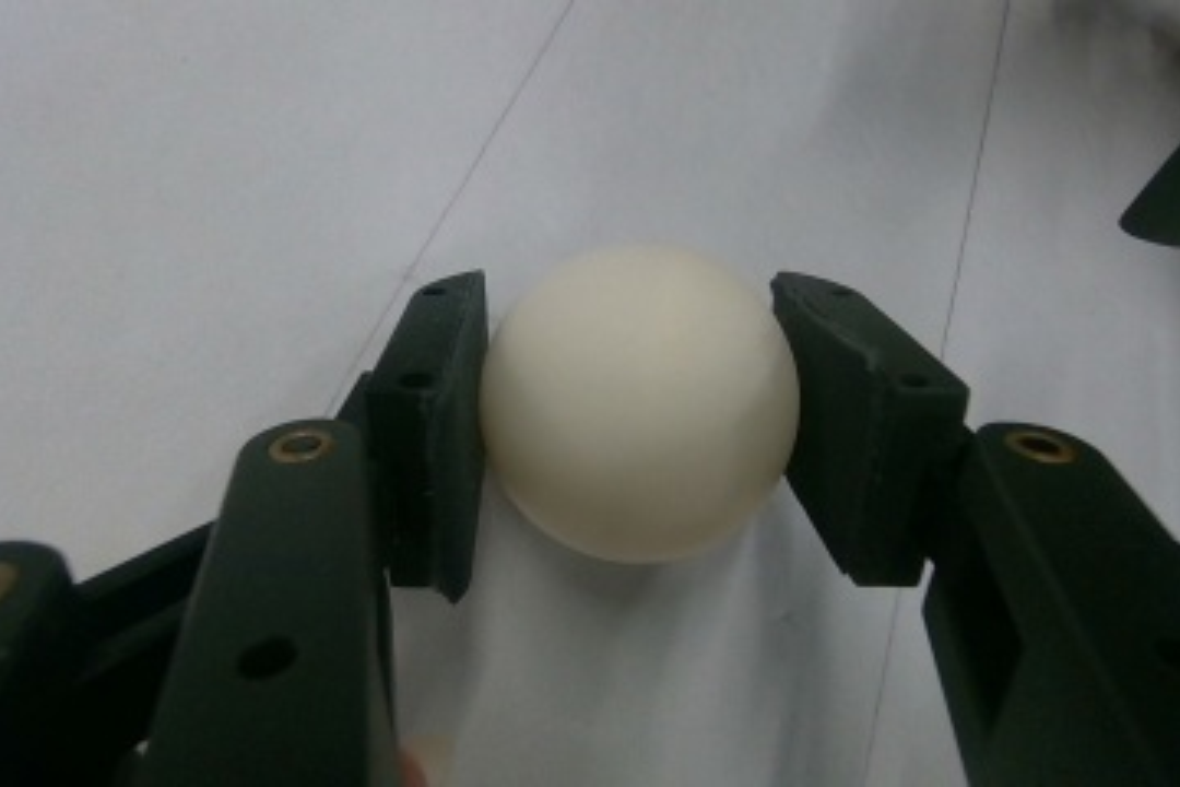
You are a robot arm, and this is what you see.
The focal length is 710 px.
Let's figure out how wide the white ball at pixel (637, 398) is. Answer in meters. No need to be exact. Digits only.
0.03

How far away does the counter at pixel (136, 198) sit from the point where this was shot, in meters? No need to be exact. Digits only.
0.11

